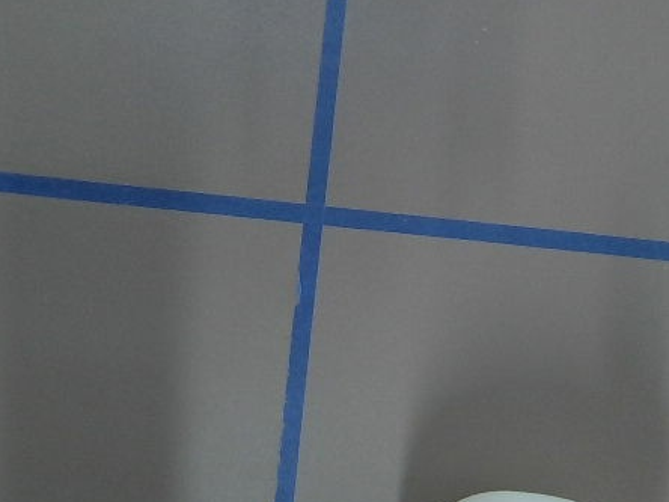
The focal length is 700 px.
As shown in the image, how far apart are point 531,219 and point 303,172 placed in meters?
0.121

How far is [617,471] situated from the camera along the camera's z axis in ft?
1.208

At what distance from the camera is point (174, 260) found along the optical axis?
351mm

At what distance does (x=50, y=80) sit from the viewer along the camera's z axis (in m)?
0.348

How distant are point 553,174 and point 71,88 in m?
0.249

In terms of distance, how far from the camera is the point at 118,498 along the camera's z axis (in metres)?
0.348

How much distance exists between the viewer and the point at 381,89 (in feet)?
1.181

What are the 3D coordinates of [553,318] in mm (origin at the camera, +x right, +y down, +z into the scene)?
(115, 36, 366)

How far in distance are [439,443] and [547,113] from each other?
0.593 feet

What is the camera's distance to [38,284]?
0.346 metres

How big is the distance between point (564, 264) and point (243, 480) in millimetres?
201

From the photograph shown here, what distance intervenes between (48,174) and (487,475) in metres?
0.273

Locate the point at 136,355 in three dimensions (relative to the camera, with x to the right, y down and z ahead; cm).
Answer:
(-10.0, 5.3, 35.0)

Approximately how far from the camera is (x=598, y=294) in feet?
1.208

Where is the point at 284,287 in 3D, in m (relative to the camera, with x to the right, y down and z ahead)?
(-0.026, 0.019, 0.355)

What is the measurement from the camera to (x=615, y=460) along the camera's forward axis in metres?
0.368

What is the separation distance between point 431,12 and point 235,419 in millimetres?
231

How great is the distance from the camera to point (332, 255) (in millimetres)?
357
